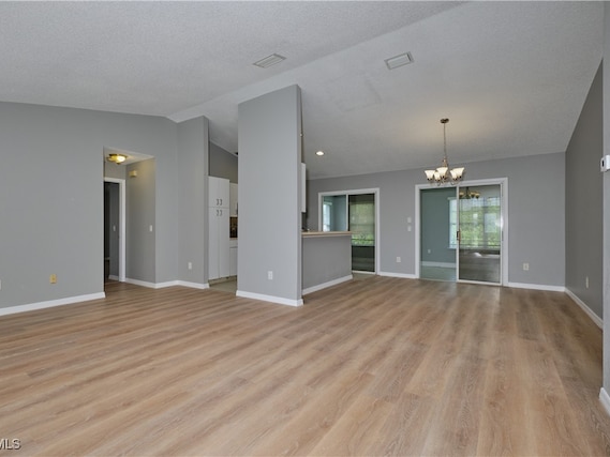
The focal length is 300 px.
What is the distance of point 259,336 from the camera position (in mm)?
3013

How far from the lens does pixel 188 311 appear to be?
3852 millimetres

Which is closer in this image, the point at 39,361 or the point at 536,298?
the point at 39,361

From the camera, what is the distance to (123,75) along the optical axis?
3.56m

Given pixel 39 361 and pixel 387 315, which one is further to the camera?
pixel 387 315

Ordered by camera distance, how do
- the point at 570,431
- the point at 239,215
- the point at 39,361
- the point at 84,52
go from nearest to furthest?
the point at 570,431, the point at 39,361, the point at 84,52, the point at 239,215

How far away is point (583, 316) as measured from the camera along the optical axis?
3.96 metres

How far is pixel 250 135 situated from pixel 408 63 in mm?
2393

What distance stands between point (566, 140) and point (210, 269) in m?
6.57

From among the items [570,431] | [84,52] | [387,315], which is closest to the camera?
[570,431]

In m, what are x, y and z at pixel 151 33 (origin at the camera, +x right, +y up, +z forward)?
(-1.48, 1.88, 2.85)

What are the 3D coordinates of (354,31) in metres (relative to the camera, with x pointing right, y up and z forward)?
(0.51, 2.05, 3.20)

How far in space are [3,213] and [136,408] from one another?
11.8 feet

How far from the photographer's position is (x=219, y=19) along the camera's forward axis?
276 cm

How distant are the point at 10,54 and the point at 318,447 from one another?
423 centimetres

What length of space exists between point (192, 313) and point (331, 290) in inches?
96.3

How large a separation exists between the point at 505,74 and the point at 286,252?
3.51m

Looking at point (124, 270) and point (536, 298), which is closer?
point (536, 298)

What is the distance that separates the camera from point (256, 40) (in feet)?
10.4

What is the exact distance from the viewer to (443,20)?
3.11m

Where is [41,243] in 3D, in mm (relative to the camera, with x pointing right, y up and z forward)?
(-3611, -207, 3965)

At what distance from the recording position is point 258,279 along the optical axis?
15.1ft

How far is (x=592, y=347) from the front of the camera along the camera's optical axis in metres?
2.90
